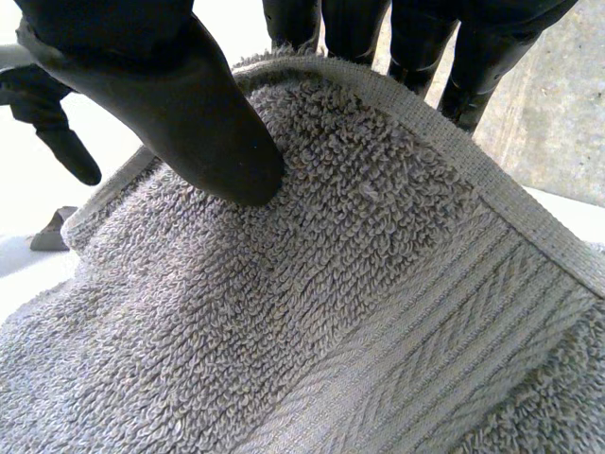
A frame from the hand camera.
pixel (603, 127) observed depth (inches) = 20.6
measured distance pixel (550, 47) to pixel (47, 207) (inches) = 28.6
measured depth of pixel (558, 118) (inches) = 22.0
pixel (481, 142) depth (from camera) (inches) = 25.5
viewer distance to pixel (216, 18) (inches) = 31.9
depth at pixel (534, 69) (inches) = 22.1
